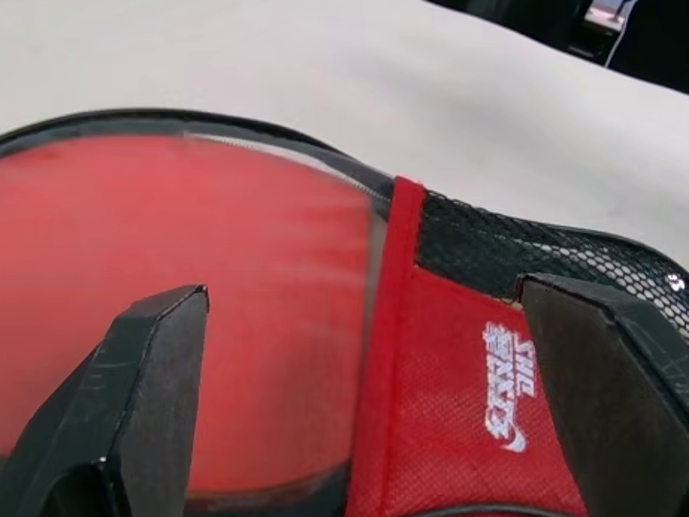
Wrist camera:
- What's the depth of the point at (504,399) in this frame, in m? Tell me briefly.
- 0.149m from the camera.
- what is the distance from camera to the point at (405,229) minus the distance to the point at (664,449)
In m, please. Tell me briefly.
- Around 0.127m deeper.
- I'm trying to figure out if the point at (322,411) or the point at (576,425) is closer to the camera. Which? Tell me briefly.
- That would be the point at (576,425).
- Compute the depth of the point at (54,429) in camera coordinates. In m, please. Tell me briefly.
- That's 0.062m.
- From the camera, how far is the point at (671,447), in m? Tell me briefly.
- 0.068m from the camera.
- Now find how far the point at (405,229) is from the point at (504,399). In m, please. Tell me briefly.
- Roughly 0.068m in a straight line.
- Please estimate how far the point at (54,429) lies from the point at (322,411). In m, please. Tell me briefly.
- Around 0.078m, point to point.
